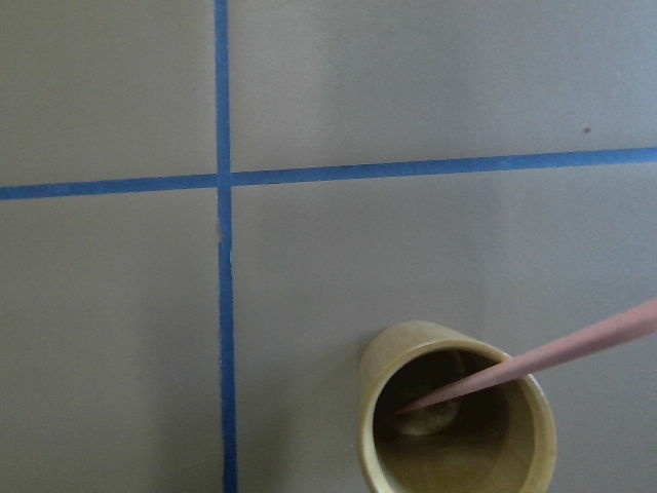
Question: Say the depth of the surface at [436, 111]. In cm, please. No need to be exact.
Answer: 34 cm.

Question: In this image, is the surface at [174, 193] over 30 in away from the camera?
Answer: No.

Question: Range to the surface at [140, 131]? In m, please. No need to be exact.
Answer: 0.35 m.

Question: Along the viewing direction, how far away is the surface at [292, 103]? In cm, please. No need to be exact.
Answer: 35 cm.

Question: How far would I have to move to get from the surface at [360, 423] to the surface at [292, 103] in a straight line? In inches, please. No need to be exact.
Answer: 9 in.

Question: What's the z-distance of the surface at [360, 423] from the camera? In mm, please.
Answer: 207 mm.

